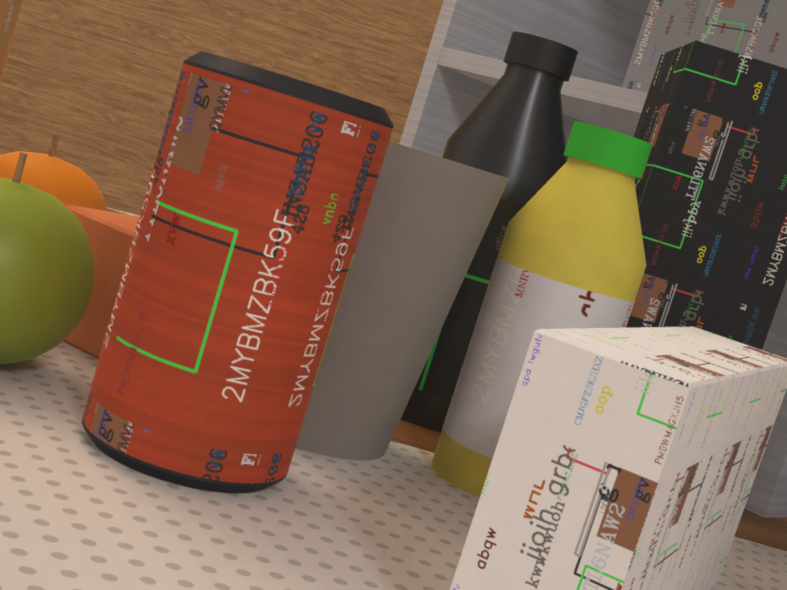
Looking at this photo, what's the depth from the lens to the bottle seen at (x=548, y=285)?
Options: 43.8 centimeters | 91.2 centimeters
43.8 centimeters
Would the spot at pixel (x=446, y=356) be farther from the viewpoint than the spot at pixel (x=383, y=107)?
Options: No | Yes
No
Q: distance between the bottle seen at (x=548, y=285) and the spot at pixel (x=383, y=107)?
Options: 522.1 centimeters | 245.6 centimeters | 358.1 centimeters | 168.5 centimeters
358.1 centimeters
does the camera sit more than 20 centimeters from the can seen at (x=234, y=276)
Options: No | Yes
Yes
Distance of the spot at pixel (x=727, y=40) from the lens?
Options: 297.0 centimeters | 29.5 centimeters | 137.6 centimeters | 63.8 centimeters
63.8 centimeters
